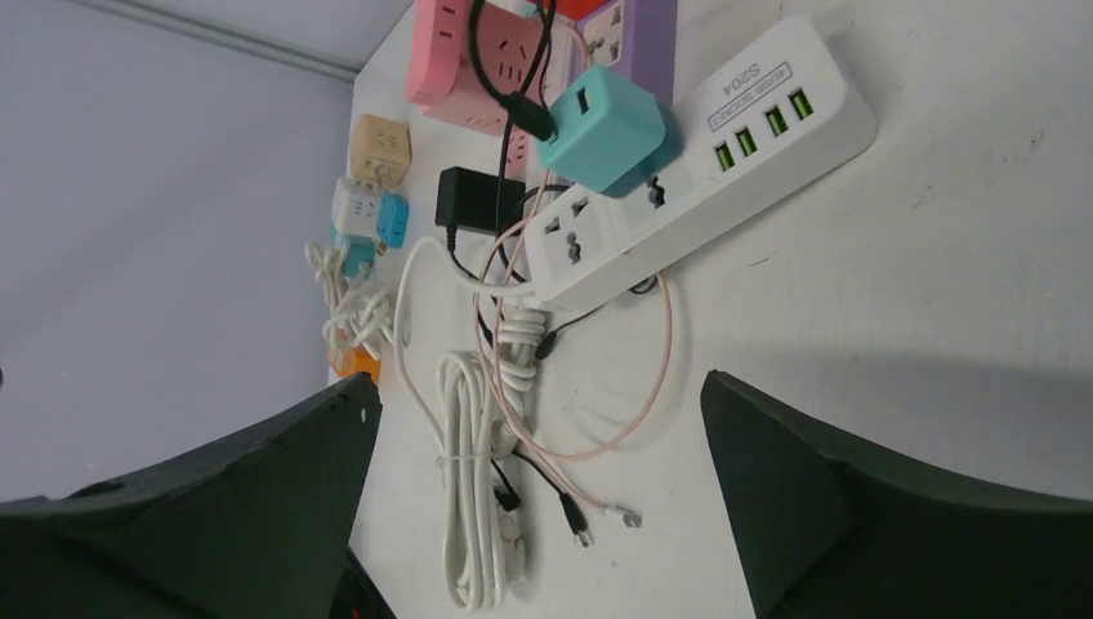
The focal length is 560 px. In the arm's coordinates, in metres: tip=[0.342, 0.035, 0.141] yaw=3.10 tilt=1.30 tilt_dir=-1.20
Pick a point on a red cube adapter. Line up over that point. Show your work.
Red cube adapter: pixel (445, 89)
Spot straight below the gripper: (804, 394)
Gap right in the image ≈ -0.132 m
Gap up in the image ≈ 0.168 m
Image right, in the arm's axes = (cos(yaw), sin(yaw)) = (cos(3.10), sin(3.10)) = (-0.999, 0.042)
Image up, in the arm's axes = (-sin(yaw), cos(yaw)) = (-0.042, -0.999)
Move = gap right × image right + gap up × image up = -0.132 × (-0.999, 0.042) + 0.168 × (-0.042, -0.999) = (0.125, -0.173) m
Target = tip + move = (0.342, 0.035) + (0.125, -0.173) = (0.467, -0.138) m
Length of the move = √(0.125² + (-0.173)²) = 0.213 m
Lined up before the move (within 0.02 m)? 0.213 ≥ 0.02, so no
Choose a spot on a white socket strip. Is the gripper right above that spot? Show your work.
White socket strip: pixel (776, 121)
Spot straight below the gripper: (804, 394)
Gap right in the image ≈ 0.019 m, ignoring height (the point only appears left of the landing spot because of the viewpoint)
Gap up in the image ≈ 0.097 m
Image right, in the arm's axes = (cos(yaw), sin(yaw)) = (cos(3.10), sin(3.10)) = (-0.999, 0.042)
Image up, in the arm's axes = (-sin(yaw), cos(yaw)) = (-0.042, -0.999)
Move = gap right × image right + gap up × image up = 0.019 × (-0.999, 0.042) + 0.097 × (-0.042, -0.999) = (-0.023, -0.096) m
Target = tip + move = (0.342, 0.035) + (-0.023, -0.096) = (0.319, -0.061) m
Length of the move = √((-0.023)² + (-0.096)²) = 0.099 m
Lined up (within 0.02 m)? 0.099 ≥ 0.02, so no
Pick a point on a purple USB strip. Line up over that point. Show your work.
Purple USB strip: pixel (639, 58)
Spot straight below the gripper: (804, 394)
Gap right in the image ≈ -0.055 m
Gap up in the image ≈ 0.170 m
Image right, in the arm's axes = (cos(yaw), sin(yaw)) = (cos(3.10), sin(3.10)) = (-0.999, 0.042)
Image up, in the arm's axes = (-sin(yaw), cos(yaw)) = (-0.042, -0.999)
Move = gap right × image right + gap up × image up = -0.055 × (-0.999, 0.042) + 0.170 × (-0.042, -0.999) = (0.048, -0.172) m
Target = tip + move = (0.342, 0.035) + (0.048, -0.172) = (0.390, -0.137) m
Length of the move = √(0.048² + (-0.172)²) = 0.179 m
Lined up before the move (within 0.02 m)? 0.179 ≥ 0.02, so no
